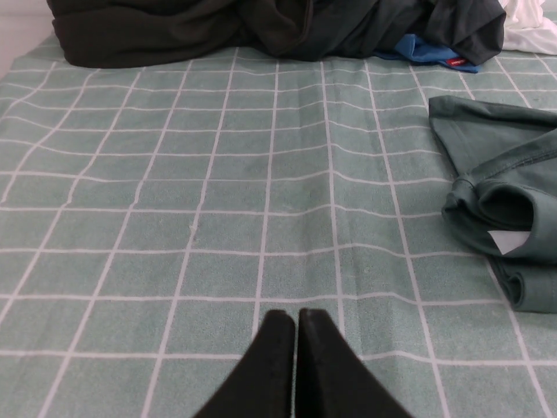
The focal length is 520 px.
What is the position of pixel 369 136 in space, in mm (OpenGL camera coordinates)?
(78, 62, -448)

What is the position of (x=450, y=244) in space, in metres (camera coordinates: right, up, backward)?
(0.110, -0.022, -0.333)

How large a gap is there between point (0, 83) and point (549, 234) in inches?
20.04

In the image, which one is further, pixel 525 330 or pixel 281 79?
pixel 281 79

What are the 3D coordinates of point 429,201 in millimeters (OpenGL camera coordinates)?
(106, 6, -369)

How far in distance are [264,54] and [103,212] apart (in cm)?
30.8

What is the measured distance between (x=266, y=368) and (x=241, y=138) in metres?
0.373

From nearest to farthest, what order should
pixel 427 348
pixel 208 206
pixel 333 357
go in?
pixel 333 357, pixel 427 348, pixel 208 206

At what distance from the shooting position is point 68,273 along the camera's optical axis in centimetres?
32.0

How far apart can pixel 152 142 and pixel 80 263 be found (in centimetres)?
14.9

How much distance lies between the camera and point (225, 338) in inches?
10.99

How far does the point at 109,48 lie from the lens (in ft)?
1.831

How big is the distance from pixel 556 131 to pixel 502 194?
0.096 meters

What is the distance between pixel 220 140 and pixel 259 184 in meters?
0.076

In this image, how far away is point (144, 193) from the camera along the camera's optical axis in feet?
1.265

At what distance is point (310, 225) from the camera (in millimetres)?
349

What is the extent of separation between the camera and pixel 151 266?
0.324m

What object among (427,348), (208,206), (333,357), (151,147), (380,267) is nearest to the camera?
(333,357)

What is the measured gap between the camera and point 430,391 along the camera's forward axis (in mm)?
251

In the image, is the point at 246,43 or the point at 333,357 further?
the point at 246,43

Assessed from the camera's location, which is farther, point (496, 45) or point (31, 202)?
point (496, 45)

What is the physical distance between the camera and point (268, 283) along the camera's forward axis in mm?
310

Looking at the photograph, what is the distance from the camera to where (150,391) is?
255mm
